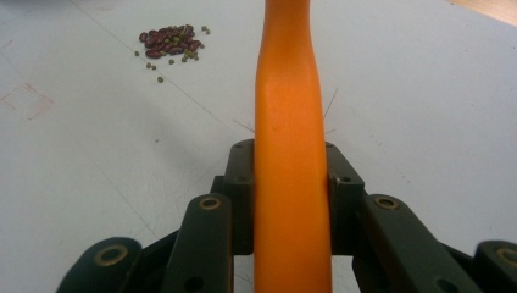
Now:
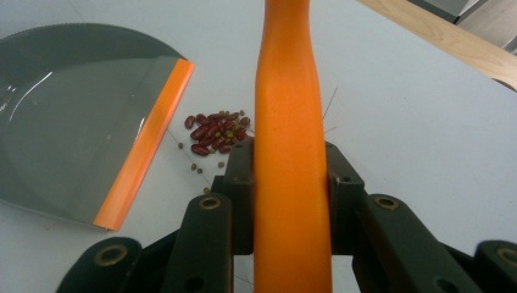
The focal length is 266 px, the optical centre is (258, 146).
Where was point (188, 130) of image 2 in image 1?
[142, 42]
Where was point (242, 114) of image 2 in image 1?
[187, 26]
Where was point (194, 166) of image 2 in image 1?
[149, 65]
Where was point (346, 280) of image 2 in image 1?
hidden
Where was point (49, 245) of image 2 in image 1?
[33, 128]
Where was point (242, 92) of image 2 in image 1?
[186, 12]
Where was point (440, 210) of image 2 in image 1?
[352, 72]
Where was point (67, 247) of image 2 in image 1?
[49, 127]
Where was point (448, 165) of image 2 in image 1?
[359, 43]
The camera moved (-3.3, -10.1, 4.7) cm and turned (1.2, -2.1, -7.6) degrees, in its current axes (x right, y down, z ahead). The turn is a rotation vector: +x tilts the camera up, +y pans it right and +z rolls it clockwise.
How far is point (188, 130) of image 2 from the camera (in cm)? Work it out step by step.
Same point in image 1: (142, 42)
Lens distortion: small
Corrected for the turn = (142, 42) rotated by (-1.2, 2.1, 7.6) degrees = (168, 36)
Parallax in y = 36 - 130 = -94 px
Pixels from centre = 36 - 146 = -110 px
Depth = (focal length * move down - pixels from centre * move ahead) / parallax = (266 * (-10.1) - (-110) * 4.7) / (-94) = (-2686.6 - (-517)) / (-94) = -2169.6 / (-94) = 23.1 cm
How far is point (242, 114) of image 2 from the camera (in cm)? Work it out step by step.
Same point in image 1: (187, 26)
Lens distortion: small
Corrected for the turn = (187, 26) rotated by (-1.2, 2.1, 7.6) degrees = (214, 26)
Parallax in y = 26 - 114 = -88 px
Pixels from centre = 26 - 146 = -120 px
Depth = (focal length * move down - pixels from centre * move ahead) / parallax = (266 * (-10.1) - (-120) * 4.7) / (-88) = (-2686.6 - (-564)) / (-88) = -2122.6 / (-88) = 24.1 cm
